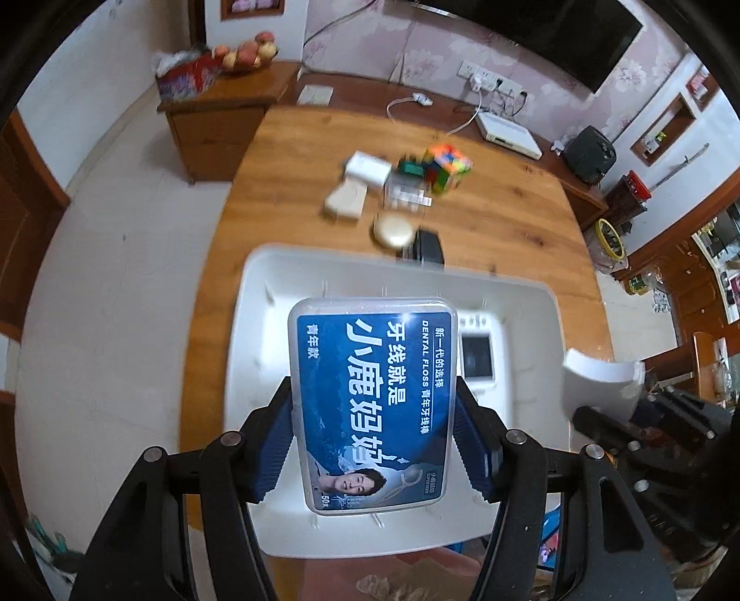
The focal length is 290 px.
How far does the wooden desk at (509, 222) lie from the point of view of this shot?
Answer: about 41.0 centimeters
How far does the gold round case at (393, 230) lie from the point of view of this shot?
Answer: about 33.0 centimeters
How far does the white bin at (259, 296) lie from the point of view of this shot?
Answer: about 24.6 centimeters
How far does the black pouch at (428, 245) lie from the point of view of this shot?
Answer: about 32.5 centimeters
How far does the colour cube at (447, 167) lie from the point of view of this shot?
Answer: about 34.5 centimeters
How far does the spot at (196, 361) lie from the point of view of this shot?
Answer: about 24.9 centimeters
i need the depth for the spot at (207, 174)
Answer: about 100.7 centimeters
